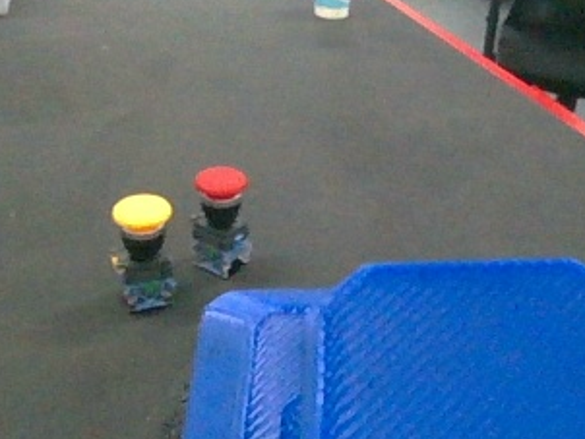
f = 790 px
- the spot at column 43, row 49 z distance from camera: 103.3 cm.
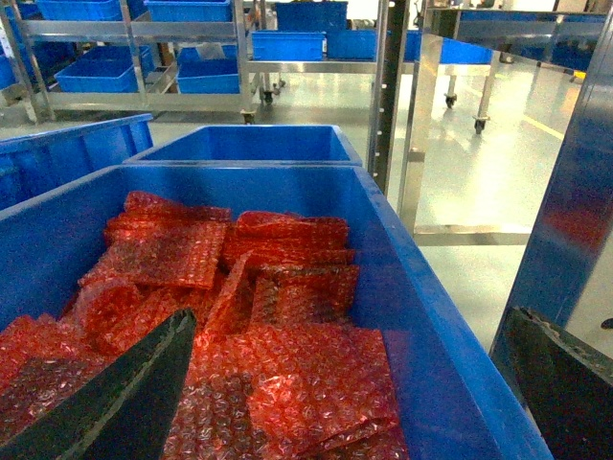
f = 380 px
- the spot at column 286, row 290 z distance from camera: 40.5 cm.
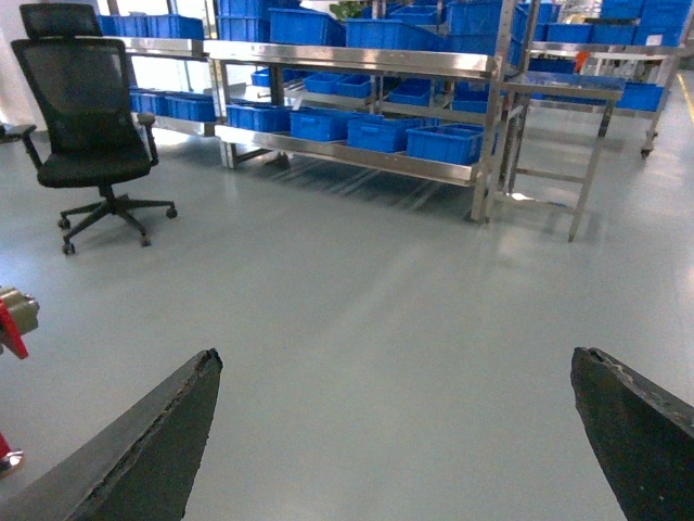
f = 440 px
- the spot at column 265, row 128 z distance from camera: 285.8 cm.
